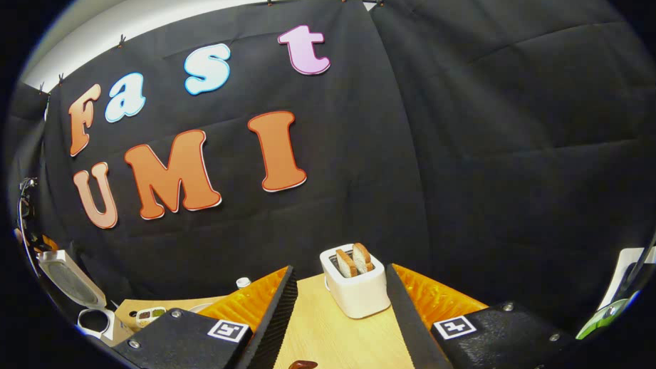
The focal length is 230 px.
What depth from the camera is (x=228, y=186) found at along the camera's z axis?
0.772 metres

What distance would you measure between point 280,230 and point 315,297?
316mm

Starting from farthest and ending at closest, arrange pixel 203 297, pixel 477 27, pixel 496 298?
pixel 203 297
pixel 496 298
pixel 477 27

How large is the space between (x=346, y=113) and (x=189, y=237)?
0.836 meters

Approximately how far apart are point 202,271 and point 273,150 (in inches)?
24.63

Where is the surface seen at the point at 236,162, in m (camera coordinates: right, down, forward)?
(-0.329, -0.084, 0.773)

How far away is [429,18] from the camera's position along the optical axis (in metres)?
0.601

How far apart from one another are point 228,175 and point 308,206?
323mm

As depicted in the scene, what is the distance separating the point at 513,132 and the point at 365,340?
75.2 centimetres

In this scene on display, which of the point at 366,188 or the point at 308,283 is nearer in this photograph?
the point at 308,283

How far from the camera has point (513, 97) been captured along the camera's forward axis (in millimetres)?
459

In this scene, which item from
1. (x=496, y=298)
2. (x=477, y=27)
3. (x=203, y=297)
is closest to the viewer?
(x=477, y=27)

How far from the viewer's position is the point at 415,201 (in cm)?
96.0

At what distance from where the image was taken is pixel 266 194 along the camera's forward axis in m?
0.811

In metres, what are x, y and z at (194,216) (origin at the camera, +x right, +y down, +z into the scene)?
(-0.502, 0.143, 0.745)

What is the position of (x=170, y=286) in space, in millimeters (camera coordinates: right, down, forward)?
(-694, 525, 730)

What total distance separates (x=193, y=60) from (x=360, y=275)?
3.380 ft

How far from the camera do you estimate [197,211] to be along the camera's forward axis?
0.748 meters

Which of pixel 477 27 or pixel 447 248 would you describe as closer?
pixel 477 27

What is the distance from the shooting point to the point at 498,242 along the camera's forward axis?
616 mm

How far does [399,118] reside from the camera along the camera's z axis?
0.918 m

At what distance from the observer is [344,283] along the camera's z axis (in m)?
0.448

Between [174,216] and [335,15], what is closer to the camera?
[174,216]
